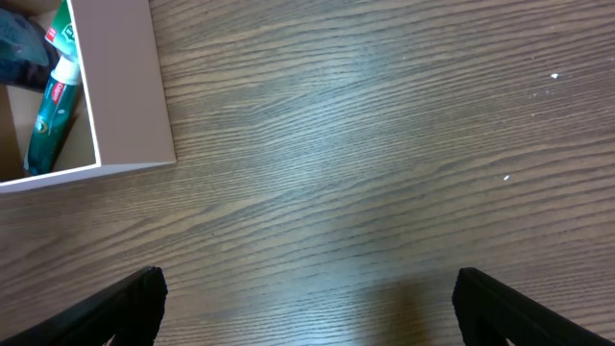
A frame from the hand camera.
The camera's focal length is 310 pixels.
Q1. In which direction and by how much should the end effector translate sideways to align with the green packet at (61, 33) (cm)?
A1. 23.4 left

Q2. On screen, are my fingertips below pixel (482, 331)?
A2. no

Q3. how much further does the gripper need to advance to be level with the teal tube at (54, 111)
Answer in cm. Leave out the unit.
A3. 22.7

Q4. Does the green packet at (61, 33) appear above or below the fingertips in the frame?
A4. above

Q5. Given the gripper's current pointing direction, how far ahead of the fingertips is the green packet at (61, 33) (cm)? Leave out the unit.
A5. 24.9

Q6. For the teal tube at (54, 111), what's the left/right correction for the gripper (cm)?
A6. 24.8 left

